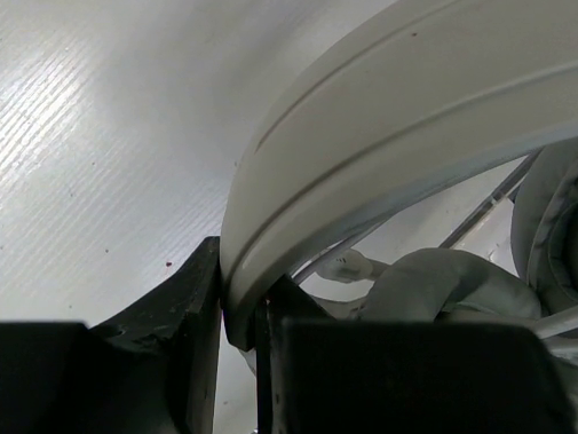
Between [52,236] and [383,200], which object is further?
[52,236]

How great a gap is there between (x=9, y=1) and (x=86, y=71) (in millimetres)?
52

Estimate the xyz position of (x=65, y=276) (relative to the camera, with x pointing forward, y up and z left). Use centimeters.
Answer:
(29.4, -4.0, 15.1)

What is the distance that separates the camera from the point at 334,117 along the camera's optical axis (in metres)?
0.086

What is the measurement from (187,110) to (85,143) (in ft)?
0.220

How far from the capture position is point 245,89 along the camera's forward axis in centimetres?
29.5

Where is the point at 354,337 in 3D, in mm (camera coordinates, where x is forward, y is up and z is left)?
(33, -9, -5)

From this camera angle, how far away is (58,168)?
10.60 inches

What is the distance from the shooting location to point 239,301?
101mm

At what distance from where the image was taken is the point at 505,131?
2.71 inches

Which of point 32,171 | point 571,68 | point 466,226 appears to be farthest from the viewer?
point 466,226

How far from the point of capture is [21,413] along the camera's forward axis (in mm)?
29

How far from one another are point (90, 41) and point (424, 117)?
241mm

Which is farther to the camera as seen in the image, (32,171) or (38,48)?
(32,171)

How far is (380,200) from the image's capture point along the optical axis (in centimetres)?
7.6

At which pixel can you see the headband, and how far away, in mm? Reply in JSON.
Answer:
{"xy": [430, 94], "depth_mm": 76}

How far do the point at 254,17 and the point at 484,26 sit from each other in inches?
9.10

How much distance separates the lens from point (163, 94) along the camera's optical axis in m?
0.277
